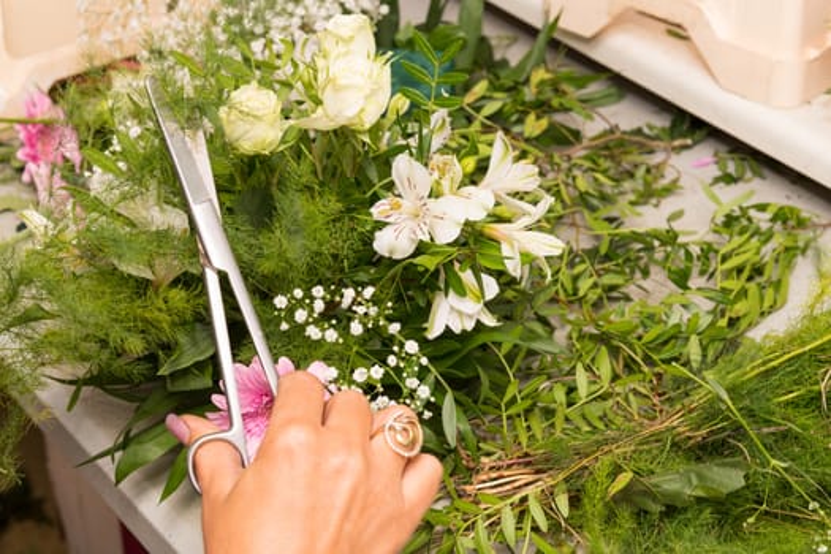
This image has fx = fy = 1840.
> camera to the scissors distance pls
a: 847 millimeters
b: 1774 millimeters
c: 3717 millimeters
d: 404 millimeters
a
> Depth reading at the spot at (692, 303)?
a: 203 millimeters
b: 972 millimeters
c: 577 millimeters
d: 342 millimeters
b
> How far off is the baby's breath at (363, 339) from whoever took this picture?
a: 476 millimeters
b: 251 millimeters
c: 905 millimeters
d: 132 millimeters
c
